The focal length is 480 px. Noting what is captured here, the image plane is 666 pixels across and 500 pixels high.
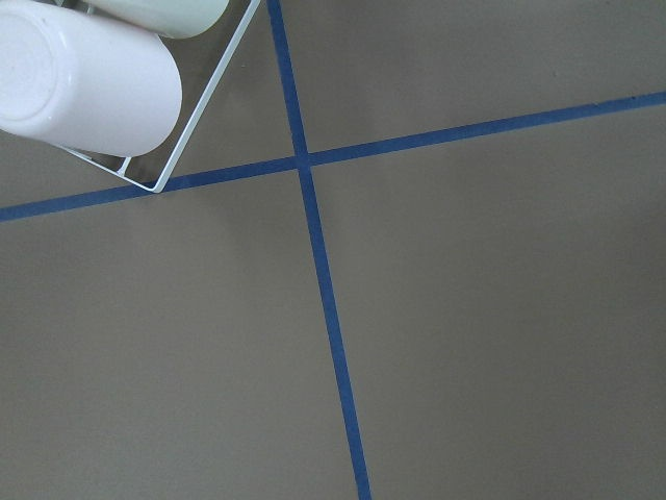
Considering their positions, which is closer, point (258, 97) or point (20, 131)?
point (20, 131)

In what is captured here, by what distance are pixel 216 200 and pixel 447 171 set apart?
0.179 metres

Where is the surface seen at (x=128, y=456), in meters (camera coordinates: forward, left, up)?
(0.367, 0.156, -0.155)

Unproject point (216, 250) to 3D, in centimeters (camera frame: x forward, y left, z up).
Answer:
(36.8, 8.9, 0.2)

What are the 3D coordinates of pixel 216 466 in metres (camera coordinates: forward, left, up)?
(0.370, 0.089, -0.163)

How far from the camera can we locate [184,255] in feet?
1.205

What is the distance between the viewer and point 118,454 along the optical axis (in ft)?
1.203

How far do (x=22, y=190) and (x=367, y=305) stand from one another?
0.274 metres

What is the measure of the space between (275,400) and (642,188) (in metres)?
0.332

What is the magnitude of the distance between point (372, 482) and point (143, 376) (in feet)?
0.635

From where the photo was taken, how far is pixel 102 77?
221 millimetres

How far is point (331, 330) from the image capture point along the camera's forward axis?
372 mm

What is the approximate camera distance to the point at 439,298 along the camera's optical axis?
1.232 ft

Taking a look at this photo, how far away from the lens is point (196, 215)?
367mm

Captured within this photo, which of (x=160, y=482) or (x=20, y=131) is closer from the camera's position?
(x=20, y=131)

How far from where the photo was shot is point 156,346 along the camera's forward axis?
1.204ft

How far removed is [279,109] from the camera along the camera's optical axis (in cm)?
36.9

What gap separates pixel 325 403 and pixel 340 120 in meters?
0.218

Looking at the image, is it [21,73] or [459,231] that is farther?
[459,231]

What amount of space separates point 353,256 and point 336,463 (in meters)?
0.160

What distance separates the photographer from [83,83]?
212 millimetres
